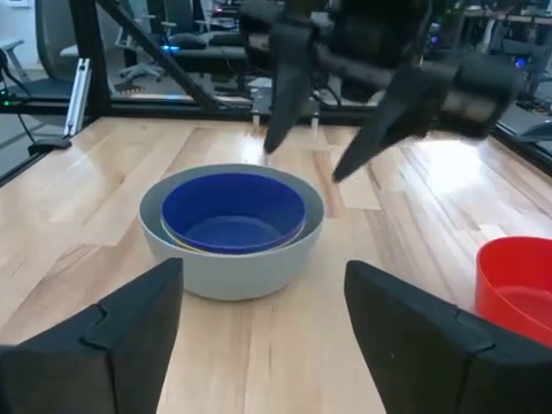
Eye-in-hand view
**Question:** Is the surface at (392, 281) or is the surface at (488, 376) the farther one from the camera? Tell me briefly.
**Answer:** Probably the surface at (392, 281).

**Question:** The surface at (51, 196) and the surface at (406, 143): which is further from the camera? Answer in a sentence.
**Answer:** The surface at (406, 143) is deeper.

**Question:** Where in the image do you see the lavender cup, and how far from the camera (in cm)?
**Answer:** The camera can't see the lavender cup from here.

